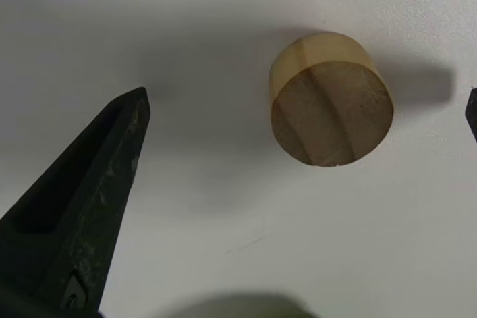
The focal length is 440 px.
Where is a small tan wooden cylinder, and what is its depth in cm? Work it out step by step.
Pixel: (332, 109)
Edges: (293, 42), (356, 159)
Apparent size = sqrt((356 - 293)^2 + (159 - 42)^2) = 133 px
True size: about 3.7 cm
Distance from the camera = focal length * true size / apparent size = 440 * 3.7 / 133 = 12.2 cm
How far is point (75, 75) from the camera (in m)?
0.128
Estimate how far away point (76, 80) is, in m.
0.128
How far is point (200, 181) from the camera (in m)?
0.148
